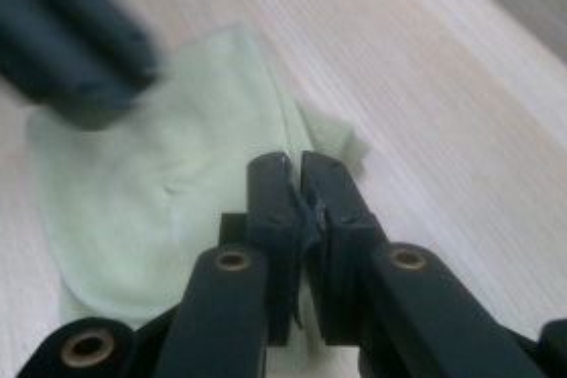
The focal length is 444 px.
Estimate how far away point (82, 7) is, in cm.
10.1
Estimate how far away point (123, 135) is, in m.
0.152
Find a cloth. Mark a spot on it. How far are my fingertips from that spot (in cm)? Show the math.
Where the fingertips would meet: at (286, 184), depth ≈ 11.2 cm
Cloth: at (157, 169), depth ≈ 13.8 cm
Ahead = object depth - fingertip depth = 13.8 - 11.2 = 2.6 cm
Right of the fingertips ≈ -3.8 cm
Down from the fingertips ≈ -0.3 cm
Total distance = √(ahead² + right² + down²) = √(2.6² + (-3.8)² + (-0.3)²) = 4.6 cm
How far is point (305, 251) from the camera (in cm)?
7.2
